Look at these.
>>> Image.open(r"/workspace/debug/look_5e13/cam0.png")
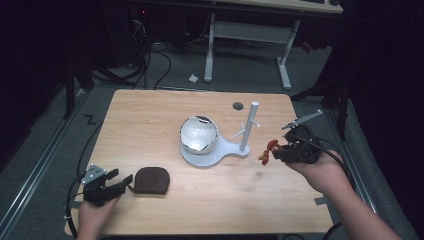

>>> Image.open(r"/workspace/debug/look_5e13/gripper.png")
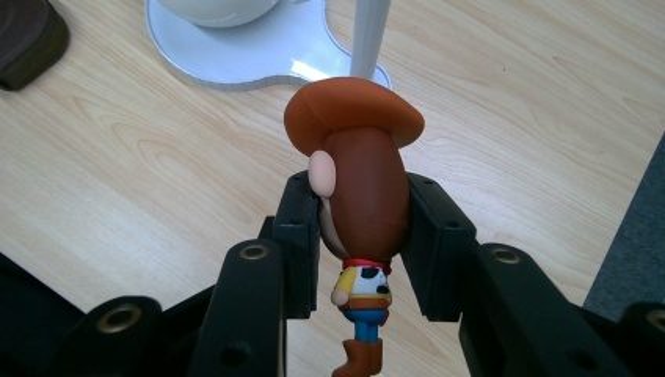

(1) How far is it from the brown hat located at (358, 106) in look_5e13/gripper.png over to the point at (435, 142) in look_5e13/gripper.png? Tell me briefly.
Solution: About 23.6 cm.
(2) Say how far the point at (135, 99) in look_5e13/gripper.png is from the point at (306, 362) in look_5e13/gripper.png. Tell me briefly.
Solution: Looks like 27.5 cm.
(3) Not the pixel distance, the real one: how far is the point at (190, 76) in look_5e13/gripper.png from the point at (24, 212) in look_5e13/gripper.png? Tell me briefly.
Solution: About 18.3 cm, straight-line.
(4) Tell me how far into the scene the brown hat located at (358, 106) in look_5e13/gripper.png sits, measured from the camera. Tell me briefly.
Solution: That's 9.0 cm.
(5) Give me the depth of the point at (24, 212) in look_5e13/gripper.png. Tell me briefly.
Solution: Maybe 28.9 cm.
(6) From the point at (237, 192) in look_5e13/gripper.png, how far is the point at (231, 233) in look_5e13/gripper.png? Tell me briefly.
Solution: Somewhere around 3.5 cm.
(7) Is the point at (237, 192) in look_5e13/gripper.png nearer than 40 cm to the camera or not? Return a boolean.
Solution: true
